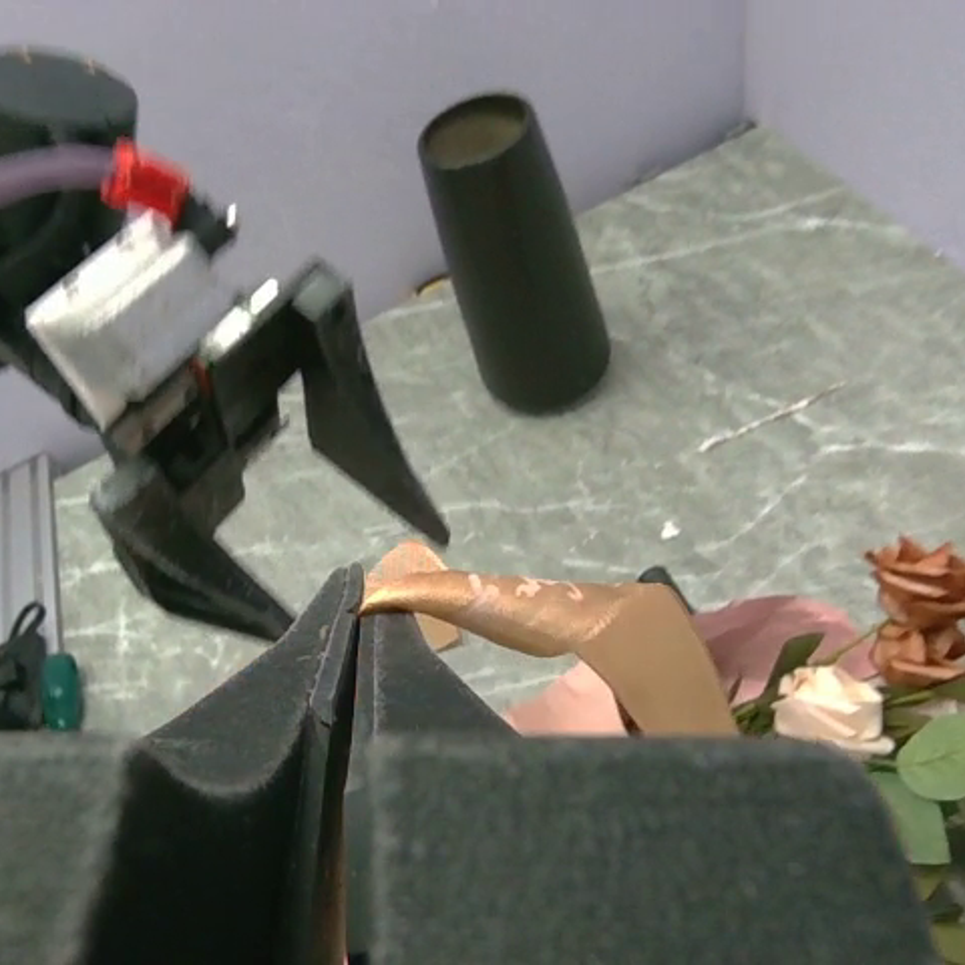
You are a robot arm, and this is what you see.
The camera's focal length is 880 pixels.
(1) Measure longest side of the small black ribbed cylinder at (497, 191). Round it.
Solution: About 22 cm
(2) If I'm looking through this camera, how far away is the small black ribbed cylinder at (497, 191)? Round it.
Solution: About 50 cm
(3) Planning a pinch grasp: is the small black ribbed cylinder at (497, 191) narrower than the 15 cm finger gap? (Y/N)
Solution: Y
